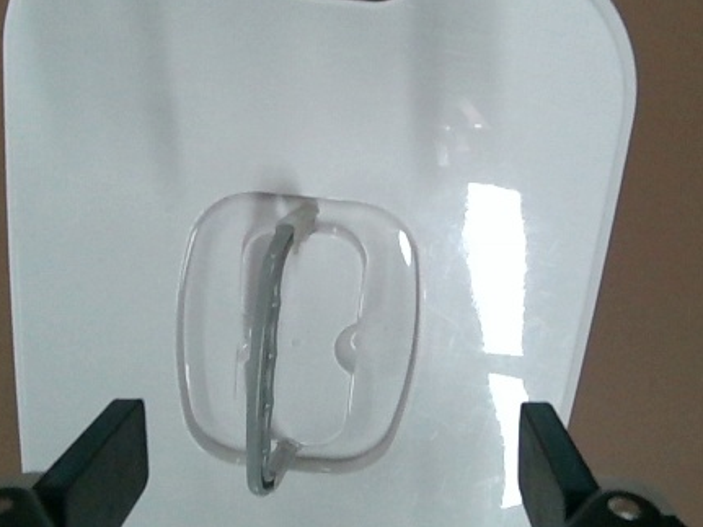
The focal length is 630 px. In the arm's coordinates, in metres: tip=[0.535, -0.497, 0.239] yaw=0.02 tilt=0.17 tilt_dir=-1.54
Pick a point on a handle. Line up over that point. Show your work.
Handle: pixel (273, 354)
Going straight down, the gripper lands at: (345, 293)
Gap right in the picture ≈ -0.029 m
Gap up in the picture ≈ -0.023 m
Picture right, in the arm's axes = (cos(yaw), sin(yaw)) = (cos(0.02), sin(0.02)) = (1.000, 0.020)
Picture up, in the arm's axes = (-sin(yaw), cos(yaw)) = (-0.020, 1.000)
Move = gap right * picture right + gap up * picture up = -0.029 * (1.000, 0.020) + (-0.023) * (-0.020, 1.000) = (-0.029, -0.024) m
Goal = tip + move = (0.535, -0.497) + (-0.029, -0.024) = (0.506, -0.521) m
Length of the move = sqrt((-0.029)^2 + (-0.024)^2) = 0.038 m
Lined up already (within 0.02 m)? 0.038 >= 0.02, so no
